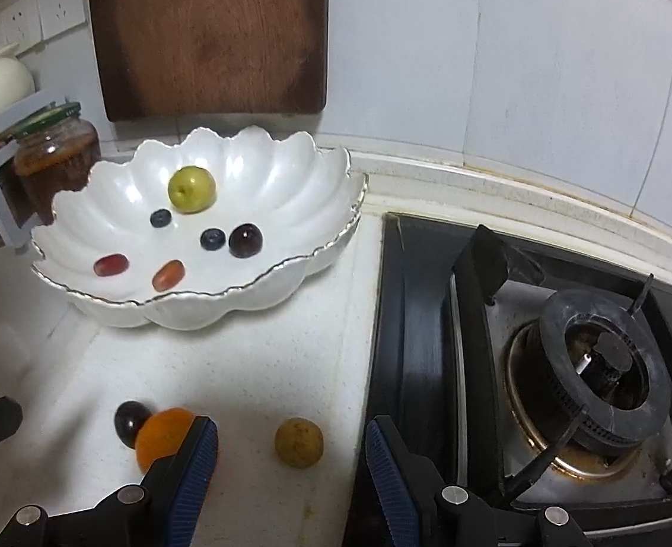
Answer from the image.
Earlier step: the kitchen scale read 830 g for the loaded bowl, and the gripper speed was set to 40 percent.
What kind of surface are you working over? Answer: A white kitchen countertop
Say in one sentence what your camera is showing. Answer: A white scalloped bowl with several small fruits sits on a kitchen counter beside a gas stove, with more fruits lying near the gripper.
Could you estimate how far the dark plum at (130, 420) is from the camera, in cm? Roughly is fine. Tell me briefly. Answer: It's 16 centimetres away.
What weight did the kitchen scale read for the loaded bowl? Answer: The scale read 830 g.
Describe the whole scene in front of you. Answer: A kitchen counter holds a white, wavy-edged bowl containing a yellow-green fruit and several smaller dark and reddish ones. In front of the bowl are an orange, a dark round fruit and a small tan fruit, close to the two gripper fingers. A gas burner is on the right, and a brown wooden board and a jar with a green lid are at the back left.
